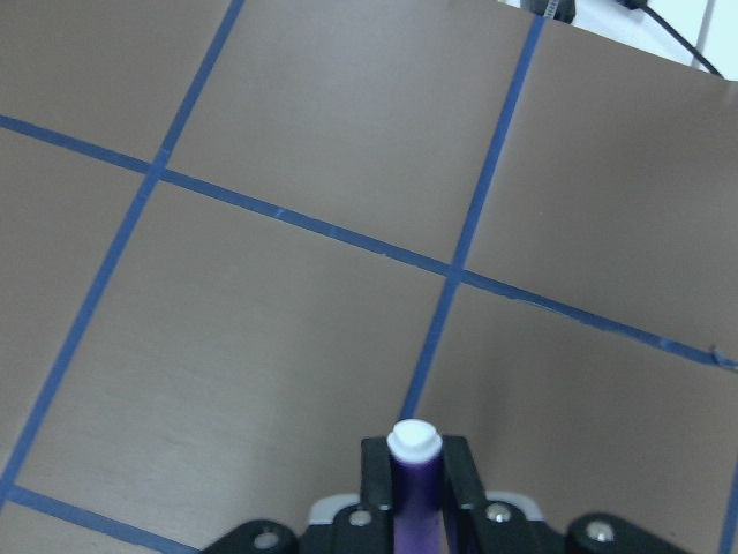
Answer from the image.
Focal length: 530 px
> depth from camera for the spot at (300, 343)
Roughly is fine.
about 39 cm
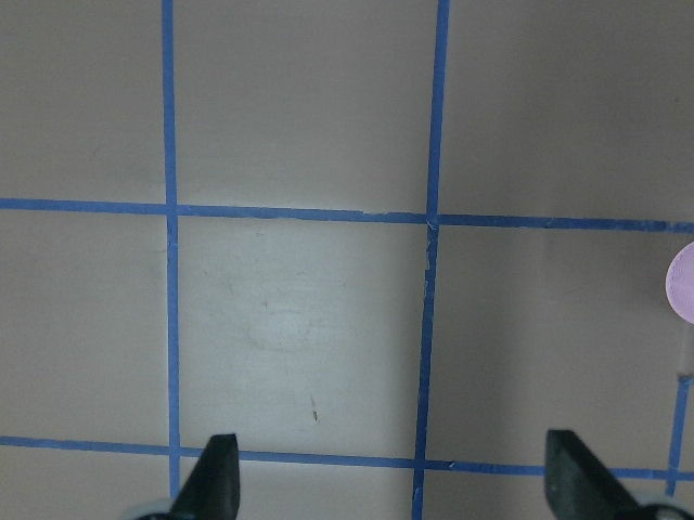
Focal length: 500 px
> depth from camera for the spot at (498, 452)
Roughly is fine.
about 49 cm
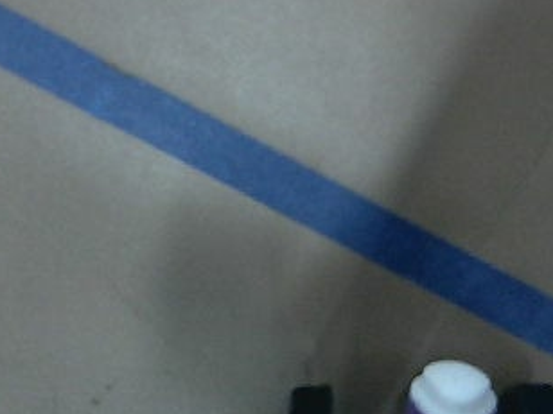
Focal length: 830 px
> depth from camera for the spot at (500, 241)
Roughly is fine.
about 15 cm
